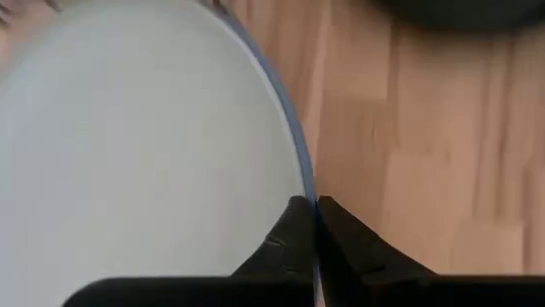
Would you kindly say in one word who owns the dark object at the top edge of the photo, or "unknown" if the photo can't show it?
Unknown
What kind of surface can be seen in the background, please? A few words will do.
A light brown wooden surface
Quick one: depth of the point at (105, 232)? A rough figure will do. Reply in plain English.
Measured from the camera, the point at (105, 232) is 17 centimetres away.
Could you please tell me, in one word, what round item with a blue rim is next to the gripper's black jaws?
Plate
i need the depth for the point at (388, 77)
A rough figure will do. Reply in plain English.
The distance from the camera to the point at (388, 77) comes out to 22 centimetres.
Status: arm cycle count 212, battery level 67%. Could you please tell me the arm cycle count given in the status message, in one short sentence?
The arm cycle count is 212.
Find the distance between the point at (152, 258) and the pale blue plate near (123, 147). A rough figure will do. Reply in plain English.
The segment joining the point at (152, 258) and the pale blue plate near (123, 147) has a length of 6 centimetres.
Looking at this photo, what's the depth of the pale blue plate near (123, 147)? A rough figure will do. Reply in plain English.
Relative to the camera, the pale blue plate near (123, 147) sits at a depth of 17 centimetres.
